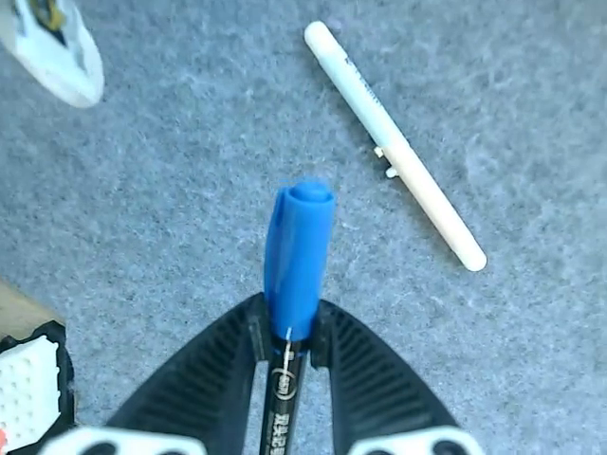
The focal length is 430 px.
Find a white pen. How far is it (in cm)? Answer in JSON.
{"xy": [393, 146], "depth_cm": 20.0}
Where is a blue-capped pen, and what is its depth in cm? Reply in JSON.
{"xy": [298, 256], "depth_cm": 10.4}
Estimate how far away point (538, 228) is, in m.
0.219
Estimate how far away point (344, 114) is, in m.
0.207
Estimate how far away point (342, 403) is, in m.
0.088
